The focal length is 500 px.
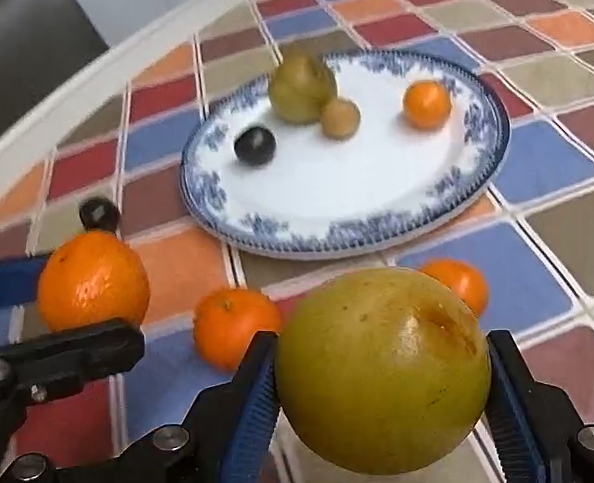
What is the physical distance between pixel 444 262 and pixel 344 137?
0.145m

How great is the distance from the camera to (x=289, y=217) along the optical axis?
28.6 cm

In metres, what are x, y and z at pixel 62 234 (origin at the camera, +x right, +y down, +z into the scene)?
(-0.172, -0.003, 0.338)

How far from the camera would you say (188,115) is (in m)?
0.409

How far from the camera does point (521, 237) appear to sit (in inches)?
9.62

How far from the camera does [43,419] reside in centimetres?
23.5

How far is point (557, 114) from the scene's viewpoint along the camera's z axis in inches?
12.07

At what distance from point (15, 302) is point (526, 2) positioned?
0.516m

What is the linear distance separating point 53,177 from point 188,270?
0.655 feet

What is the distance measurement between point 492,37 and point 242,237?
298 millimetres

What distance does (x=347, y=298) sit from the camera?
9.9 cm

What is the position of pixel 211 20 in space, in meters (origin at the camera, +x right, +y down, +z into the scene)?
(-0.111, -0.263, 0.562)

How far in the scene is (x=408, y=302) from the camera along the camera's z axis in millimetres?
94

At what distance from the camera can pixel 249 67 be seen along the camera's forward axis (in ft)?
1.464

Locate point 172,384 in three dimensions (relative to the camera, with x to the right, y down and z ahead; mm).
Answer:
(-63, 70, 236)

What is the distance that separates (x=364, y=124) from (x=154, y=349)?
0.202 meters

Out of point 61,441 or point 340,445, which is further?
point 61,441

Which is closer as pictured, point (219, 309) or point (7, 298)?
point (7, 298)

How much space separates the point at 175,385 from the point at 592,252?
0.221 m

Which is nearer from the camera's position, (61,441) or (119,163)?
(61,441)

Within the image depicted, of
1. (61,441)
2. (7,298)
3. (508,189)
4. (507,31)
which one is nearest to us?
(7,298)

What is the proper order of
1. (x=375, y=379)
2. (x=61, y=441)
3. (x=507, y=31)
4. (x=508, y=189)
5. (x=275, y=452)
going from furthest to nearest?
(x=507, y=31), (x=508, y=189), (x=61, y=441), (x=275, y=452), (x=375, y=379)

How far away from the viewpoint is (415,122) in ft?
1.028
